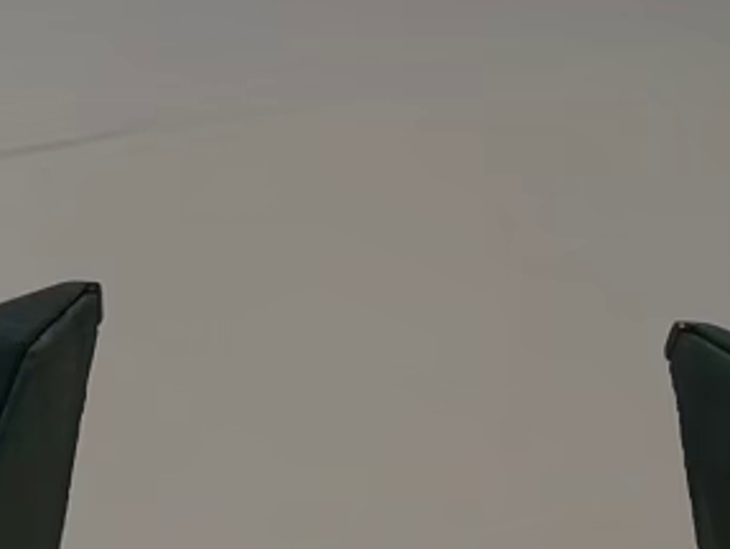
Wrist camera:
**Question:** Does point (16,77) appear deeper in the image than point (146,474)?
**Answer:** yep

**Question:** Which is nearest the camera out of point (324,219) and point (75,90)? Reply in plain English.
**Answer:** Point (324,219), it seems.

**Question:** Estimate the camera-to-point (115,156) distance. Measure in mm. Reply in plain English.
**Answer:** About 421 millimetres from the camera.

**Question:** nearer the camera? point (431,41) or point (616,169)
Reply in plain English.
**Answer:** Point (616,169), I think.

